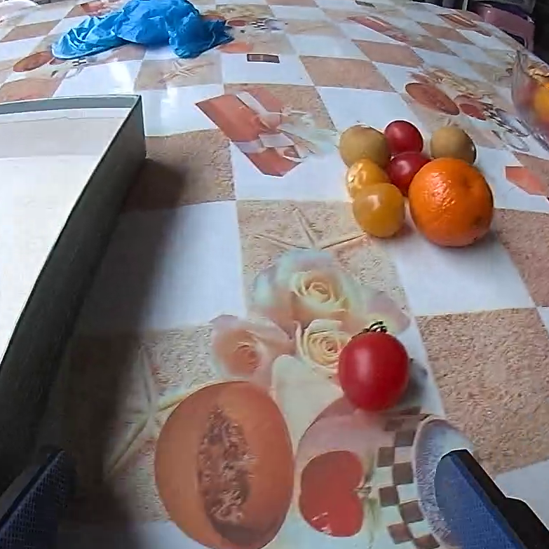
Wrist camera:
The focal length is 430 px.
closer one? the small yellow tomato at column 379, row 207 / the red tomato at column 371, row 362 The red tomato
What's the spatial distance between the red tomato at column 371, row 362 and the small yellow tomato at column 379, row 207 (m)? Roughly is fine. Approximately 0.08 metres
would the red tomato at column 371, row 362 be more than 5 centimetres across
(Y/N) N
